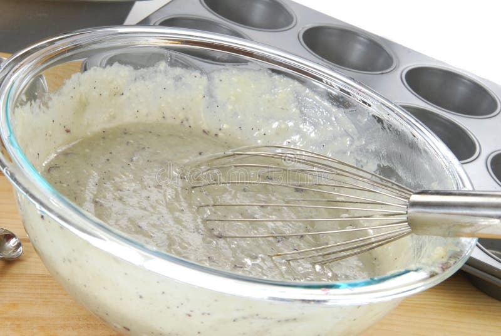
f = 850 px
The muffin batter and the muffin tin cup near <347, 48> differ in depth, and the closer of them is the muffin batter.
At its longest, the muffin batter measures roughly 0.151 meters.
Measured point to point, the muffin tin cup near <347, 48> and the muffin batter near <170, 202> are 0.255 meters apart.
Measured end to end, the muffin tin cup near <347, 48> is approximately 0.071 meters.
